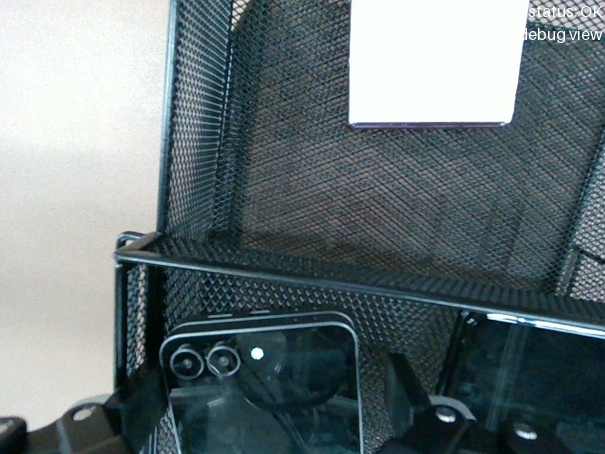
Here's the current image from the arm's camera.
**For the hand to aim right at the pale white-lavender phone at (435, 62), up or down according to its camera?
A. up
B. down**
A

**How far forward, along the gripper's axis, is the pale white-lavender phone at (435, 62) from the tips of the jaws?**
0.012 m

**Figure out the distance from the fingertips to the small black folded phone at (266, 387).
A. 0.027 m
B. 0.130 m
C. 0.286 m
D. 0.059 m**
A

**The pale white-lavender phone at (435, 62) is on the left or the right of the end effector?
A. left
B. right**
B

